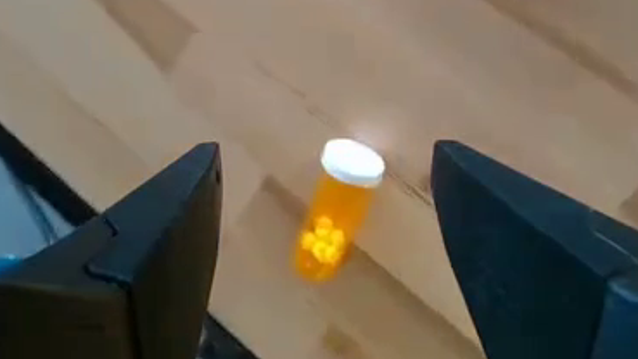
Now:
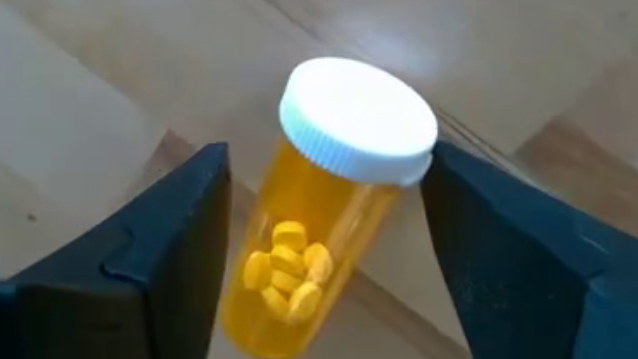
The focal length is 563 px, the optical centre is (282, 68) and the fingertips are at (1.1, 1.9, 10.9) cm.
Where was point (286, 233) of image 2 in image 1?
[322, 222]
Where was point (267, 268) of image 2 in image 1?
[313, 240]
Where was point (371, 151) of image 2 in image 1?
[357, 173]
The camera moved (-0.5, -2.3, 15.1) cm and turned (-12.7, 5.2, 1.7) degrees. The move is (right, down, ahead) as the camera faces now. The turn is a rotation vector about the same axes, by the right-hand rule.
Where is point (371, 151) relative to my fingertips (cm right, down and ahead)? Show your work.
Match in image 1: (357, 173)
Lens distortion: small
Without the rotation = (357, 173) rotated by (12.7, -5.2, -1.7) degrees = (306, 45)
Disparity in y = 45 - 151 = -106 px
Pixels from centre = 45 - 68 = -23 px
Depth = (focal length · move down - pixels from centre · move ahead) / disparity = (563 · (-2.3) - (-23) · 15.1) / (-106) = (-1294.9 - (-347.3)) / (-106) = -947.6 / (-106) = 8.9 cm
Right of the camera = (x - centre x) · depth / focal length = (371 - 282) · 8.9 / 563 = 1.4 cm
Down from the camera = (y - centre y) · depth / focal length = (151 - 68) · 8.9 / 563 = 1.3 cm
From the fingertips = (right, down, depth) - fingertips = (1.4, 1.3, 8.9) - (1.1, 1.9, 10.9) = (0.3, -0.6, -2.0) cm
Would closing now pinch that exact spot? maybe
